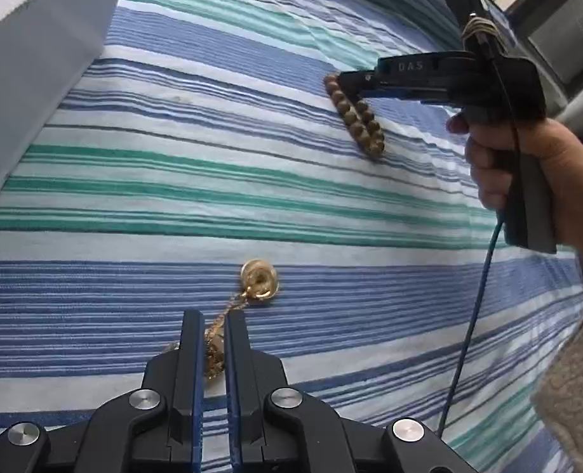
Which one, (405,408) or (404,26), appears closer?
(405,408)

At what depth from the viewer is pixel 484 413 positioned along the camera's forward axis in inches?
11.27

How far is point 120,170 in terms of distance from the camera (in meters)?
0.188

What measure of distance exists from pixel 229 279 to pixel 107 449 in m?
0.143

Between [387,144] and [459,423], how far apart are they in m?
0.246

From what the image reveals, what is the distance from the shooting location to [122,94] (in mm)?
206

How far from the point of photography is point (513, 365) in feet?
1.123

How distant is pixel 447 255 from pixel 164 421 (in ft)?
1.015

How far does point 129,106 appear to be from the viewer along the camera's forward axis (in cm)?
20.6

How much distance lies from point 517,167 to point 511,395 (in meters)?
0.223

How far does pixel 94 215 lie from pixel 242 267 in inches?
3.22

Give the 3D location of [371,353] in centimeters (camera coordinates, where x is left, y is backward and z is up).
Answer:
(-5.2, -23.7, -7.3)

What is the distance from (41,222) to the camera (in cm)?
15.3

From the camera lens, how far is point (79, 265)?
0.515ft

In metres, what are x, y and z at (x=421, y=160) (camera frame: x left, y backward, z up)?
(-0.133, -0.376, 0.074)

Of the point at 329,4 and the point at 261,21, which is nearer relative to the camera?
the point at 261,21

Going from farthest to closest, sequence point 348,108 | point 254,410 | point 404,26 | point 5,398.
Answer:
point 404,26
point 348,108
point 5,398
point 254,410

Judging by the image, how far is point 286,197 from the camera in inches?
9.74

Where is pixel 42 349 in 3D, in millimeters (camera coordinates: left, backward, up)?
(100, -133, -49)

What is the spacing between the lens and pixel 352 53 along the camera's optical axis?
0.397m

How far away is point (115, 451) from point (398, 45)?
0.567 meters

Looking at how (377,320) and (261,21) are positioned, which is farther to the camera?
(261,21)

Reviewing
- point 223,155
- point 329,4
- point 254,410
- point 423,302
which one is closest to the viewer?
point 254,410
